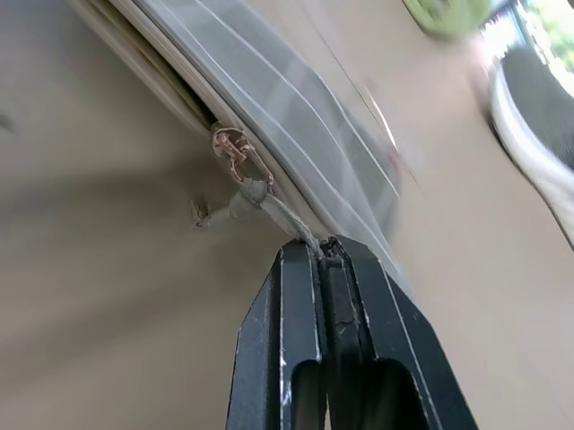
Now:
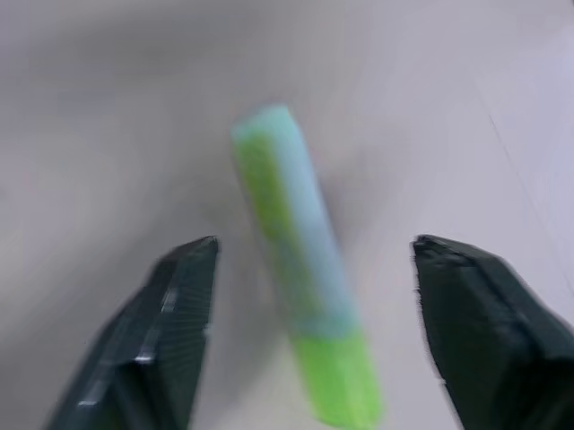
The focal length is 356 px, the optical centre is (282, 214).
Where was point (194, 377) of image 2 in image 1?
on the gripper
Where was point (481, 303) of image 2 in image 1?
on the gripper
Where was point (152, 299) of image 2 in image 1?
on the gripper
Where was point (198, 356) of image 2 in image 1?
on the gripper
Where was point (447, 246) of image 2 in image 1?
on the gripper
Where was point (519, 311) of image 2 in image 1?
on the gripper
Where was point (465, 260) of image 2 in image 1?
on the gripper
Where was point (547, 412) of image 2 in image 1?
on the gripper
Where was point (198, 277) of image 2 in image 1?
on the gripper
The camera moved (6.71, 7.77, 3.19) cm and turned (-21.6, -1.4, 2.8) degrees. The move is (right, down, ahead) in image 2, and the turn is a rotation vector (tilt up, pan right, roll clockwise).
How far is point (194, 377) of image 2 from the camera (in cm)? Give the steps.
Match in image 1: it moves with the camera, so can't triangulate
Depth ≈ 7.6 cm
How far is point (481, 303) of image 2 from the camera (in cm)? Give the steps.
Match in image 1: it moves with the camera, so can't triangulate
Depth ≈ 6.5 cm
